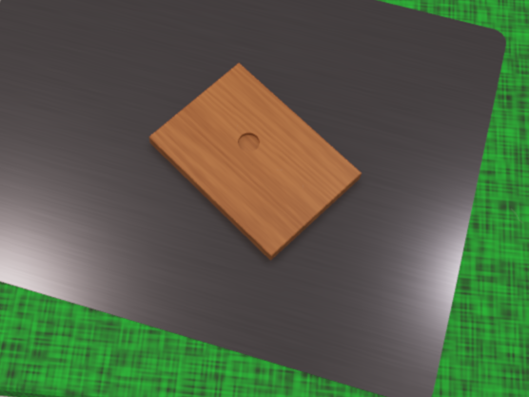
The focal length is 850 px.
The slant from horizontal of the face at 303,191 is 0°.
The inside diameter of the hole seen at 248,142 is 0.6 inches.
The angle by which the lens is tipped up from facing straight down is 23°.
